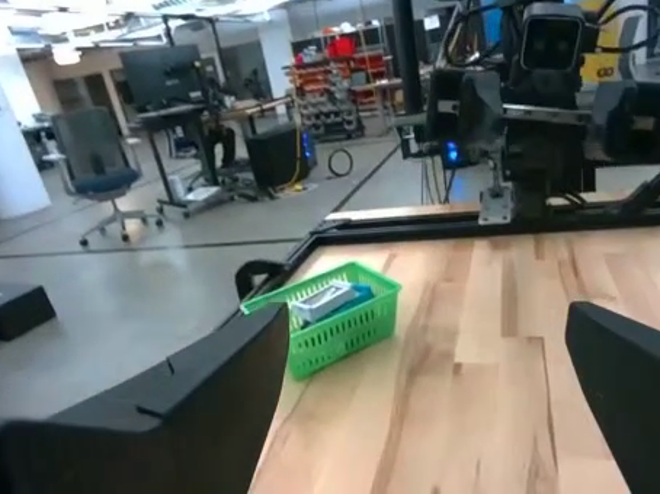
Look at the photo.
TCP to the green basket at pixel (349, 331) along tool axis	33.4 cm
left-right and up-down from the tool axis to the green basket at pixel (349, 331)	Left 5.2 cm, down 20.7 cm
